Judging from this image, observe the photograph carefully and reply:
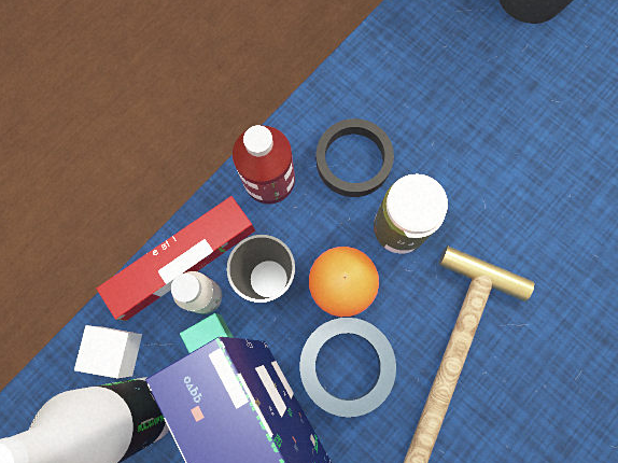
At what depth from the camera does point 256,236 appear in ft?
1.860

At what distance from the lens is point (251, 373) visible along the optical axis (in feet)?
1.266

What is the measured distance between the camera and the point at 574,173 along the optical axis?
2.223 ft

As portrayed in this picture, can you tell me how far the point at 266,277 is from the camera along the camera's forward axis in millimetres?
651

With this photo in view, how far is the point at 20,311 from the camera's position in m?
1.307

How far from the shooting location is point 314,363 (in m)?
0.608

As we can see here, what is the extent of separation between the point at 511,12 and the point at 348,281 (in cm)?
45.2

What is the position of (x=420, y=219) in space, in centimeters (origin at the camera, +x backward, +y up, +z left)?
(-54.2, 1.3, -11.6)

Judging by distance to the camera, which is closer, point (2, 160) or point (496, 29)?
point (496, 29)

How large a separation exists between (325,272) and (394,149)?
0.210 meters

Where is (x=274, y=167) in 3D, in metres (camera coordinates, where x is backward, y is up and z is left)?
(-0.574, 0.071, 0.039)

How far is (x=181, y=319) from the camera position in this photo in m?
0.645

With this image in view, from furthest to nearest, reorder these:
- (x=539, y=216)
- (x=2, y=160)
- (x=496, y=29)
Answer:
(x=2, y=160), (x=496, y=29), (x=539, y=216)

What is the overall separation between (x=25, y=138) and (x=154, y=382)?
1.314 m

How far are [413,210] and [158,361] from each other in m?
0.354

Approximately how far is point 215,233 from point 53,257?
2.930ft

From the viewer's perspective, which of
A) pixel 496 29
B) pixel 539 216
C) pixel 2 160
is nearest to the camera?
pixel 539 216

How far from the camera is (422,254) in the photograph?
658 mm

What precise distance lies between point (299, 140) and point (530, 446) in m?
0.465

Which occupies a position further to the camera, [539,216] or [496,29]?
[496,29]

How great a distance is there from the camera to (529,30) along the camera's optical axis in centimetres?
72.3

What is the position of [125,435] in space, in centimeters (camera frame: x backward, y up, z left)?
(-45.7, -17.8, 16.1)
